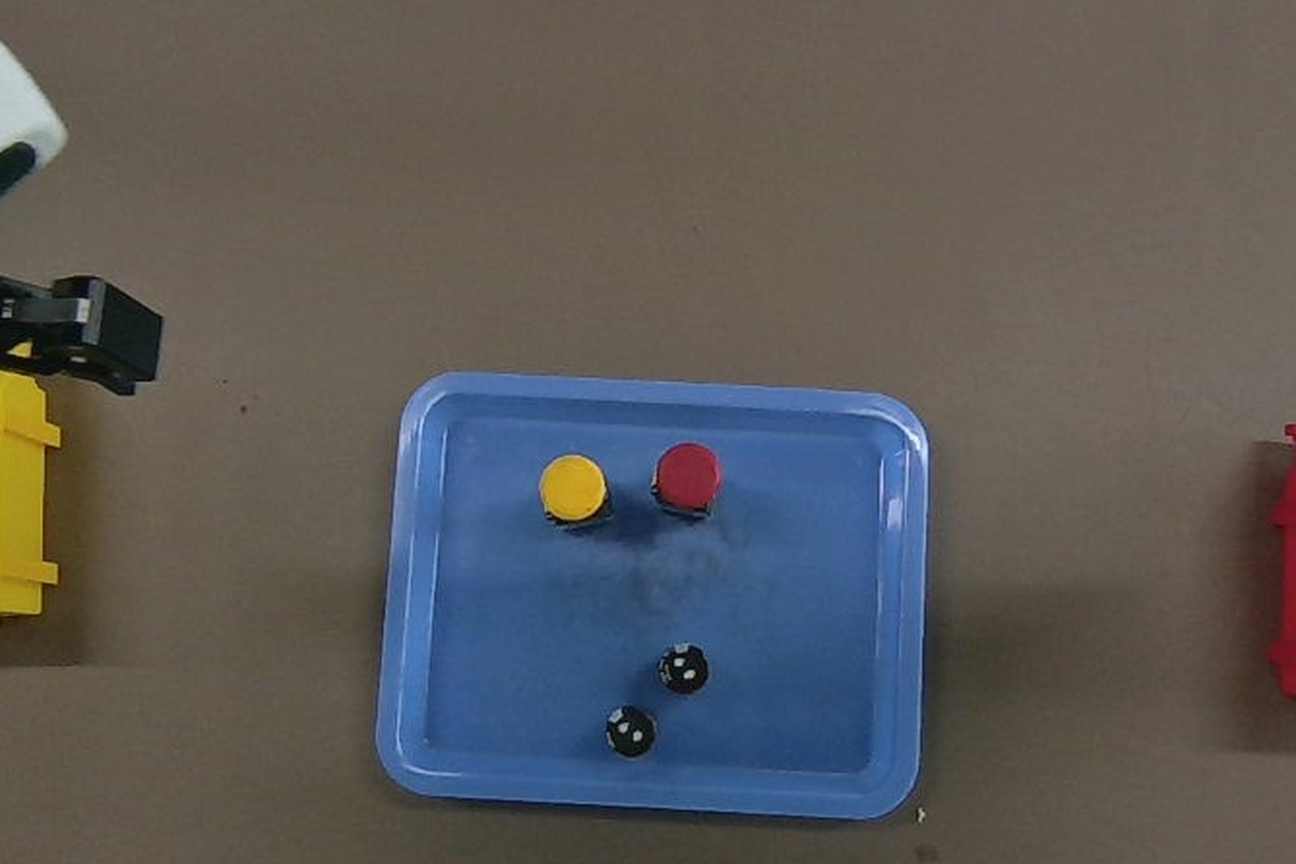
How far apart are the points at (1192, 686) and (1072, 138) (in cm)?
36.9
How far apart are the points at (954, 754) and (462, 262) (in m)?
0.452
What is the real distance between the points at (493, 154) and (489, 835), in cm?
44.7
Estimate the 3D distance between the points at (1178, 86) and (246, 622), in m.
0.709
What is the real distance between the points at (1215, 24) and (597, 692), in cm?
60.7
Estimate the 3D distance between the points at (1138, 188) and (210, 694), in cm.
68.9
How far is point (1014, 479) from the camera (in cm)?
85.7
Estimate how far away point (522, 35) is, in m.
0.891
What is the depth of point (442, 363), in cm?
87.2
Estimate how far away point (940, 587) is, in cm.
83.4
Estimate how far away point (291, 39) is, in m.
0.891
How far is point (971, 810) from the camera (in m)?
0.838
